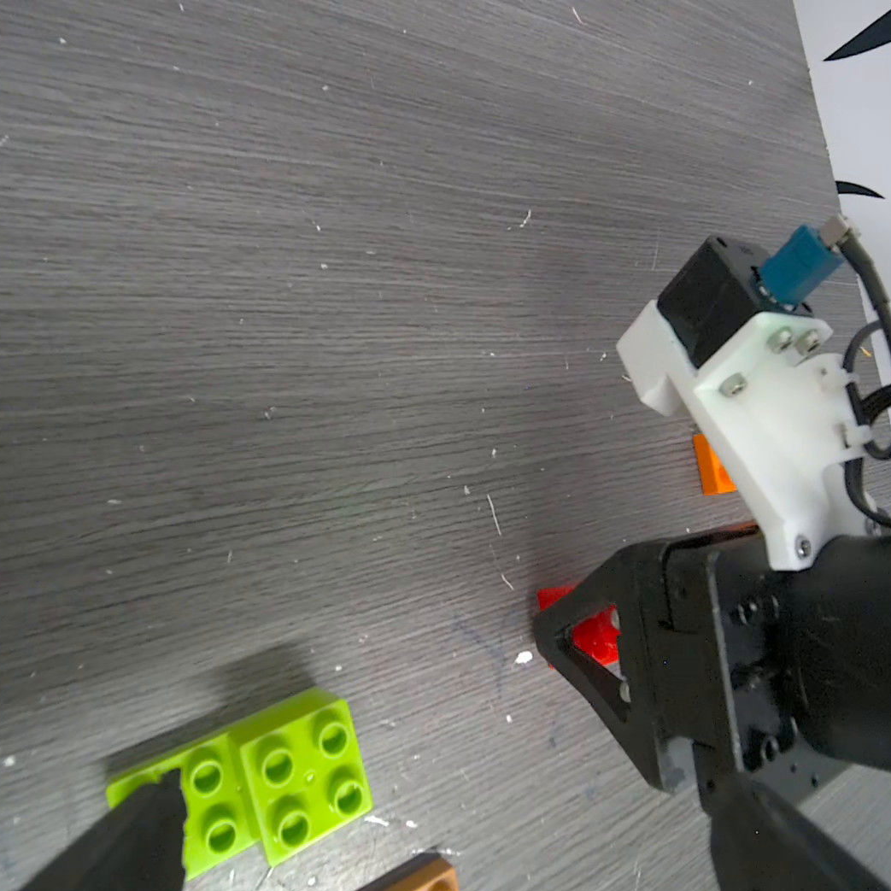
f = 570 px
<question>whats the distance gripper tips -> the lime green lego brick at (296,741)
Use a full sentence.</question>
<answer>The lime green lego brick at (296,741) lies roughly 75 mm from the fingertips.</answer>
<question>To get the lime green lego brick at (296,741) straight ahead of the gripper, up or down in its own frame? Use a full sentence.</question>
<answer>In the gripper's frame, pointing straight at the lime green lego brick at (296,741) requires the gripper to move down.</answer>
